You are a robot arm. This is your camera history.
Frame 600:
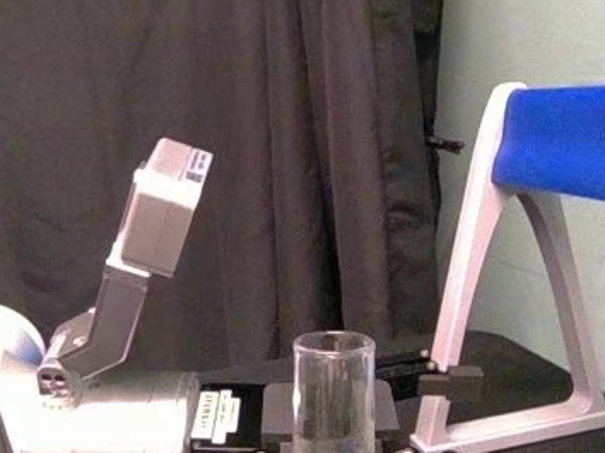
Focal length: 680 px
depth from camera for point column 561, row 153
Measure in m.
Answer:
0.424
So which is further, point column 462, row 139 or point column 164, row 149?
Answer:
point column 462, row 139
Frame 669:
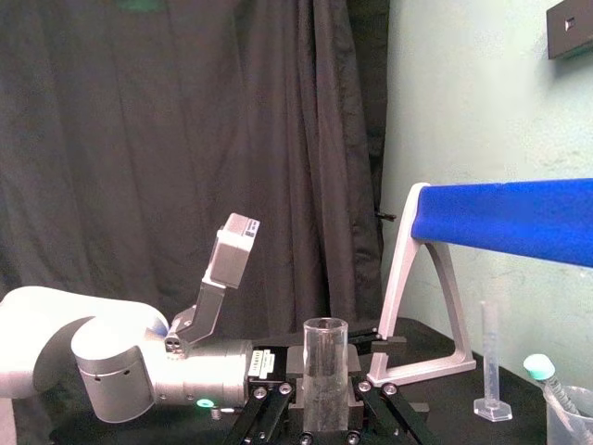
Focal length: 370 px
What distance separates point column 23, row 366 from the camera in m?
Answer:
0.303
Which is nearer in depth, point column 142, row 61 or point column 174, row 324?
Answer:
point column 174, row 324
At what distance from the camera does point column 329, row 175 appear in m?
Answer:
0.869
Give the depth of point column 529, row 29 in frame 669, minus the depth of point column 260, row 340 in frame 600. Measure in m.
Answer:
-0.361
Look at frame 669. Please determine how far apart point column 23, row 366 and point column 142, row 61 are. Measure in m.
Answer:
1.056
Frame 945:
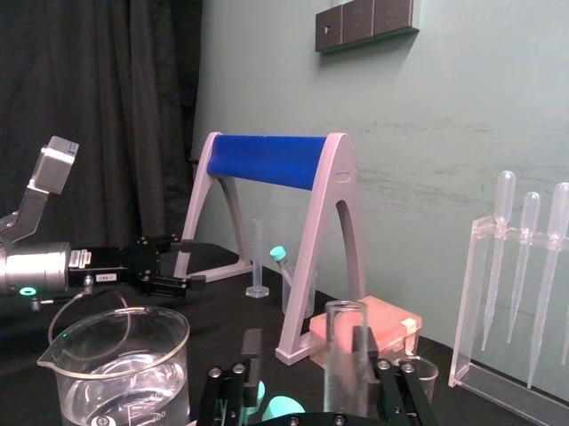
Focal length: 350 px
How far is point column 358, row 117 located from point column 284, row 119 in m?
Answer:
0.265
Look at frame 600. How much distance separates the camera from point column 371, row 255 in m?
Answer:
0.873
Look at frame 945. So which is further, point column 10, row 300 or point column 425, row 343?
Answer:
point column 10, row 300
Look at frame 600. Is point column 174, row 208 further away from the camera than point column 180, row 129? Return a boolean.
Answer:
false
